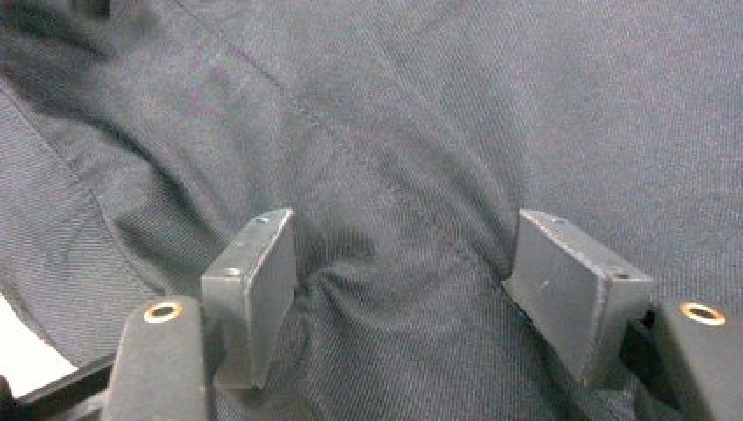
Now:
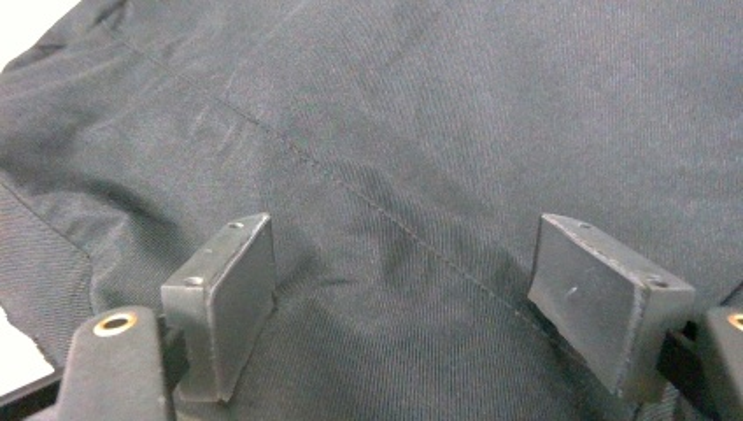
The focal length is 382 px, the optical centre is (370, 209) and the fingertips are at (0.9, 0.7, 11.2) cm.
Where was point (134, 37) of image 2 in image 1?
out of view
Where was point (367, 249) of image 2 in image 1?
[378, 233]
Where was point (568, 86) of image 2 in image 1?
[608, 89]
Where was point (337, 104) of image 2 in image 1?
[361, 68]
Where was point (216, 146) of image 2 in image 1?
[225, 97]
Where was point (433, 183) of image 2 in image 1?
[453, 166]
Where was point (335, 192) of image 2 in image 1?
[349, 166]
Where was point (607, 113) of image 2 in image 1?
[644, 124]
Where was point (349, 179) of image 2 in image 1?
[365, 153]
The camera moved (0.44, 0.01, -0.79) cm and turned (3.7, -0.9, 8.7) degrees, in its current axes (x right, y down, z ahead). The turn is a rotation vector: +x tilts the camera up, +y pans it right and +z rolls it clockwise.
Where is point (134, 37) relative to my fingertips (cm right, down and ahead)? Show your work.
In image 1: out of view, so can't triangulate
Depth ≈ 20.0 cm
Right of the camera ≈ -12.5 cm
Down from the camera ≈ -9.1 cm
From the fingertips = (right, down, depth) - fingertips = (-12.5, -9.1, 20.0) - (0.9, 0.7, 11.2) = (-13.4, -9.8, 8.8) cm
If I closed now, would that point be between the fingertips? no
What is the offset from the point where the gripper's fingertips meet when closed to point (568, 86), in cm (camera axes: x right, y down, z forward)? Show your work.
In image 1: (608, 89)
Lens distortion: small
With the camera's turn undone = (608, 89) rotated by (-3.7, 0.9, -8.7) degrees = (592, 80)
Parallax in x = 592 - 568 = 24 px
Pixels from centre = 592 - 370 = 222 px
Depth = (focal length × move right - pixels from centre × move ahead) / parallax = (382 × 0.44 - 222 × (-0.79)) / 24 = (168.08 - (-175.38)) / 24 = 343.46 / 24 = 14.3 cm
Right of the camera = (x - centre x) × depth / focal length = (568 - 370) × 14.3 / 382 = 7.4 cm
Down from the camera = (y - centre y) × depth / focal length = (86 - 209) × 14.3 / 382 = -4.6 cm
From the fingertips = (right, down, depth) - fingertips = (7.4, -4.6, 14.3) - (0.9, 0.7, 11.2) = (6.5, -5.3, 3.1) cm
If I closed now, would that point be between the fingertips? no
